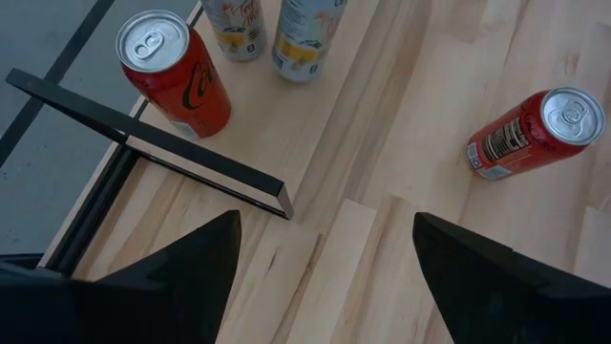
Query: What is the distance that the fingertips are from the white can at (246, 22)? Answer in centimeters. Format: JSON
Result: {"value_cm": 26.3}
